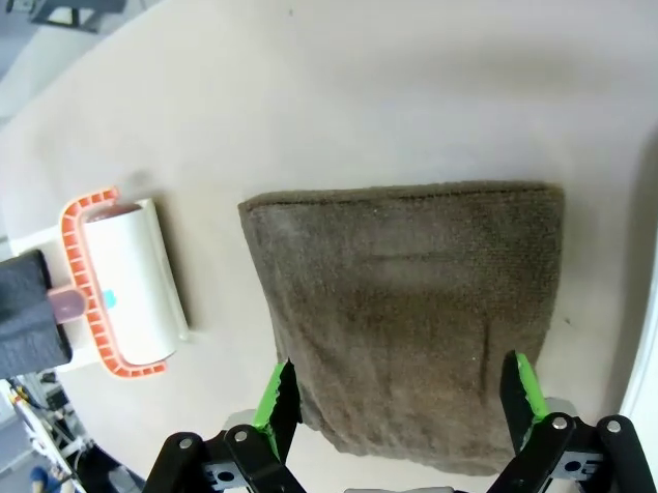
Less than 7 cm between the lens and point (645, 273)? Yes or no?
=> no
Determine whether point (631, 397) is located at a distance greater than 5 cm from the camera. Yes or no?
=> yes
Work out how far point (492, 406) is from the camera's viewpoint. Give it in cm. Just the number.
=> 16.8
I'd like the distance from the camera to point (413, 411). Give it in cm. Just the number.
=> 19.0
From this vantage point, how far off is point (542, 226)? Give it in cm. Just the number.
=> 13.9
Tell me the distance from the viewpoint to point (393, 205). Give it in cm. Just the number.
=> 16.4
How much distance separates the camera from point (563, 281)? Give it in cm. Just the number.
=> 14.7
